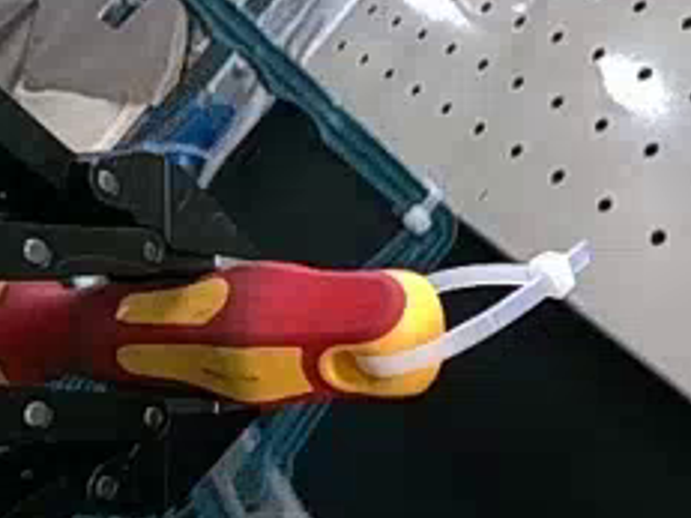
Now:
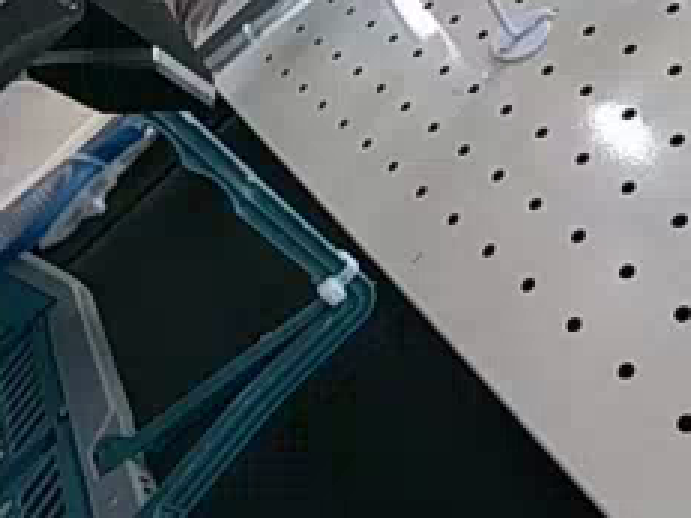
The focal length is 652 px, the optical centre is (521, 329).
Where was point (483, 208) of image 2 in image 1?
[546, 136]
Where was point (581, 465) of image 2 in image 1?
[685, 372]
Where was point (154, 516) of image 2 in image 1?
[268, 459]
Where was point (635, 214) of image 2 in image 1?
out of view
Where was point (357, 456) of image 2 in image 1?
[445, 396]
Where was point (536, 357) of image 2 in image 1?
[623, 274]
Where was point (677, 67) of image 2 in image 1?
out of view
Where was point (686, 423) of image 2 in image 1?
out of view
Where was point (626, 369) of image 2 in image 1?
out of view
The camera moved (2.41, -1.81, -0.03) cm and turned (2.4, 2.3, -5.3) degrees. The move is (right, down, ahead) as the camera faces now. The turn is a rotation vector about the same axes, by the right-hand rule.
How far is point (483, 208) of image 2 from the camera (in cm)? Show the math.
In image 1: (546, 136)
Lens distortion: small
With the camera's turn undone = (546, 136) rotated by (-2.4, -2.3, 5.3) degrees = (536, 167)
Parallax in x = 536 - 483 = 53 px
Pixels from centre = 536 - 521 = 15 px
Depth = (focal length × move right - pixels from centre × move ahead) / parallax = (652 × 2.41 - 15 × (-0.03)) / 53 = (1571.32 - (-0.45)) / 53 = 1571.77 / 53 = 29.7 cm
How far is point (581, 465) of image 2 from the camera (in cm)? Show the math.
In image 1: (685, 372)
Lens distortion: small
With the camera's turn undone = (685, 372) rotated by (-2.4, -2.3, 5.3) degrees = (652, 413)
Parallax in x = 652 - 581 = 71 px
Pixels from centre = 652 - 521 = 131 px
Depth = (focal length × move right - pixels from centre × move ahead) / parallax = (652 × 2.41 - 131 × (-0.03)) / 71 = (1571.32 - (-3.93)) / 71 = 1575.25 / 71 = 22.2 cm
